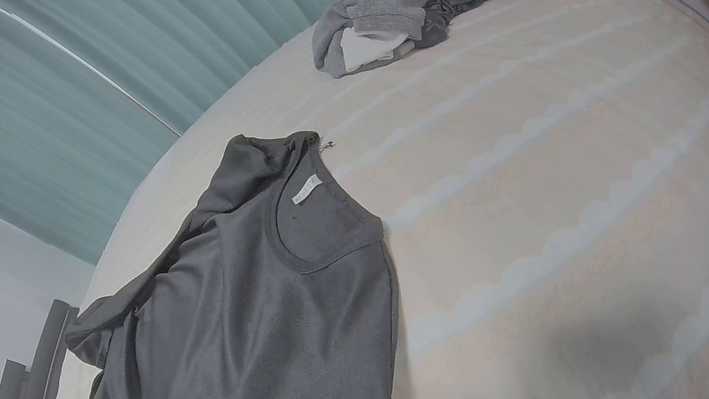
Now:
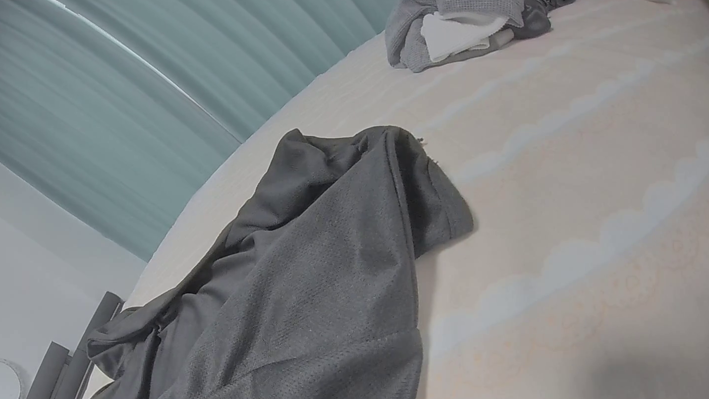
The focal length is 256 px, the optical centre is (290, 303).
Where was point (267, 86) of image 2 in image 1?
[202, 77]
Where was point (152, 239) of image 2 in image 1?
[95, 238]
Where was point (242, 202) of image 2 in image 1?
[199, 193]
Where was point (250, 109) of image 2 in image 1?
[185, 99]
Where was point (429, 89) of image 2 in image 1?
[343, 96]
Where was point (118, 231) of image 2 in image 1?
[58, 235]
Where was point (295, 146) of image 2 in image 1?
[241, 149]
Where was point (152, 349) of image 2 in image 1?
[131, 329]
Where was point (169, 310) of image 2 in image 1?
[144, 291]
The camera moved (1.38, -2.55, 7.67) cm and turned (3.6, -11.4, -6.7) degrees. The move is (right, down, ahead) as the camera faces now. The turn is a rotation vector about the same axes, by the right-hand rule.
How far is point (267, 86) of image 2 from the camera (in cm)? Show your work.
Match in image 1: (202, 77)
Lens distortion: too large to triangulate
Depth by eye ≈ 115.0 cm
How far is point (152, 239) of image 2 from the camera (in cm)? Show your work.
Match in image 1: (95, 238)
Lens distortion: too large to triangulate
Depth by eye ≈ 216.3 cm
